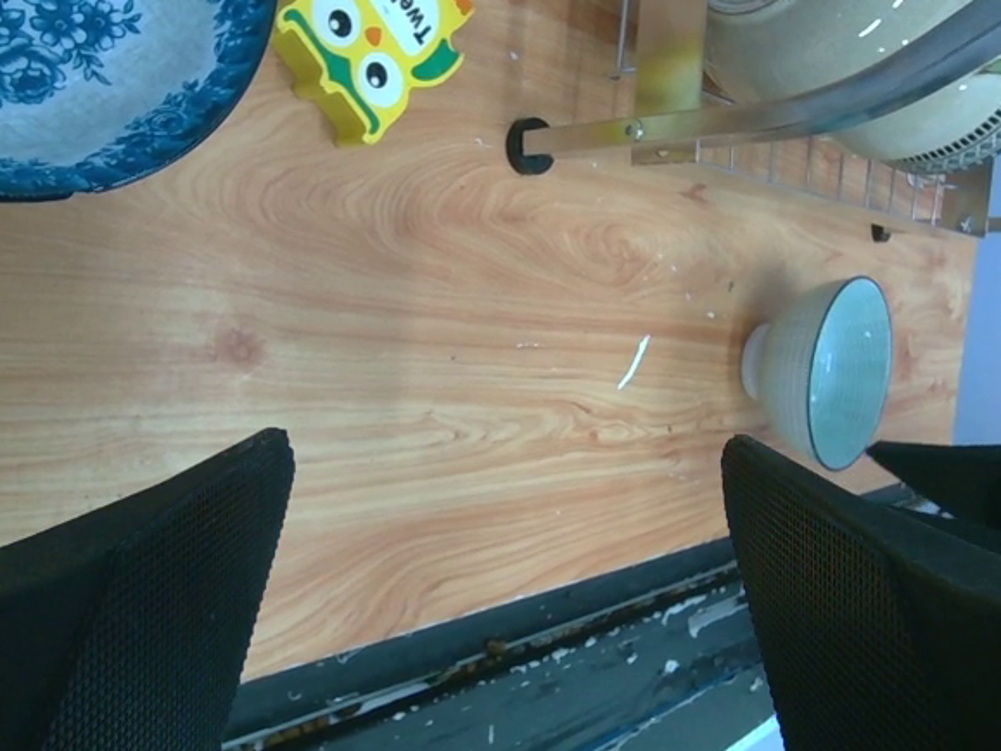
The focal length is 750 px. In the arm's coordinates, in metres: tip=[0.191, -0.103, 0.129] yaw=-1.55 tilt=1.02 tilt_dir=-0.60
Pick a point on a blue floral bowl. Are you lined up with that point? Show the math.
Blue floral bowl: pixel (6, 61)
Going straight down, the gripper lands at: (242, 370)
Gap right in the image ≈ -0.063 m
Gap up in the image ≈ 0.081 m
Image right, in the arm's axes = (cos(yaw), sin(yaw)) = (cos(-1.55), sin(-1.55)) = (0.021, -1.000)
Image up, in the arm's axes = (-sin(yaw), cos(yaw)) = (1.000, 0.021)
Move = gap right × image right + gap up × image up = -0.063 × (0.021, -1.000) + 0.081 × (1.000, 0.021) = (0.080, 0.065) m
New position = tip + move = (0.191, -0.103) + (0.080, 0.065) = (0.271, -0.038) m
Distance to move = √(0.080² + 0.065²) = 0.103 m
Lined up (within 0.02 m)? 0.103 ≥ 0.02, so no
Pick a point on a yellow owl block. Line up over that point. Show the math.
Yellow owl block: pixel (362, 32)
Going straight down, the gripper lands at: (242, 370)
Gap right in the image ≈ 0.032 m
Gap up in the image ≈ 0.107 m
Image right, in the arm's axes = (cos(yaw), sin(yaw)) = (cos(-1.55), sin(-1.55)) = (0.021, -1.000)
Image up, in the arm's axes = (-sin(yaw), cos(yaw)) = (1.000, 0.021)
Move = gap right × image right + gap up × image up = 0.032 × (0.021, -1.000) + 0.107 × (1.000, 0.021) = (0.108, -0.030) m
New position = tip + move = (0.191, -0.103) + (0.108, -0.030) = (0.299, -0.133) m
Distance to move = √(0.108² + (-0.030)²) = 0.112 m
Lined up already (within 0.02 m)? 0.112 ≥ 0.02, so no
